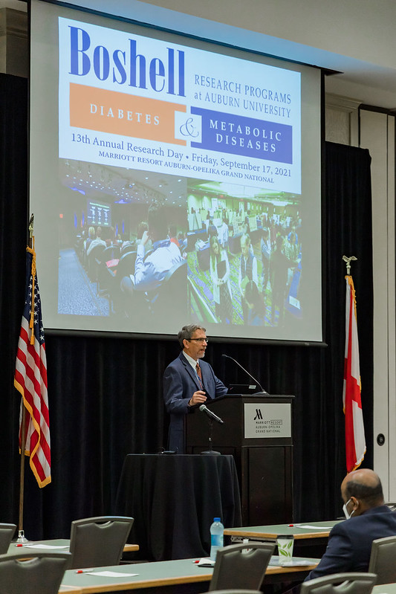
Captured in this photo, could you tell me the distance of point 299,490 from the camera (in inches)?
603

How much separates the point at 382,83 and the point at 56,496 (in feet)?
19.7

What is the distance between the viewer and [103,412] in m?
13.1

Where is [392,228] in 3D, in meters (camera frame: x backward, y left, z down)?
(-17.44, -2.11, -0.74)

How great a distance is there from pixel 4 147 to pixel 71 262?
102 centimetres

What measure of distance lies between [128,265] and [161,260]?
0.42m

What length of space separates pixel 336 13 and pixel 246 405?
533cm

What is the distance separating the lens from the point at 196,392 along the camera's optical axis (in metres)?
10.7

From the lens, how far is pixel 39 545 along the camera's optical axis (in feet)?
27.1

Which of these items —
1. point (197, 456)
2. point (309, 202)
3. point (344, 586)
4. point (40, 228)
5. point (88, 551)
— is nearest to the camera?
point (344, 586)

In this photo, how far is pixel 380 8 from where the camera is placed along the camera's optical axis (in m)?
15.2

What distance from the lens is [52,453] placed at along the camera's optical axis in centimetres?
1242

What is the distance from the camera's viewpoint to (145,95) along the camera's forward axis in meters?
13.2

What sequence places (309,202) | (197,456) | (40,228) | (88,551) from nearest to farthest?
(88,551), (197,456), (40,228), (309,202)

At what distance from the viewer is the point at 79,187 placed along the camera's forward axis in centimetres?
1256

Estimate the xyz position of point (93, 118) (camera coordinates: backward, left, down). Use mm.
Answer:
(-12667, 821, -1407)

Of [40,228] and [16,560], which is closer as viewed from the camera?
[16,560]

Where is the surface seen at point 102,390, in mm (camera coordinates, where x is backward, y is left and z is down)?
(-13017, 777, 759)

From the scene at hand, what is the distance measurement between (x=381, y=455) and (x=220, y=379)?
3.09m

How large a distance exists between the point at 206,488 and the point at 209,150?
15.5 ft

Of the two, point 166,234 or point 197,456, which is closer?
point 197,456

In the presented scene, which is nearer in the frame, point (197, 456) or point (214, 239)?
point (197, 456)

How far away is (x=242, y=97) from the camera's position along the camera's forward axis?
14.4m
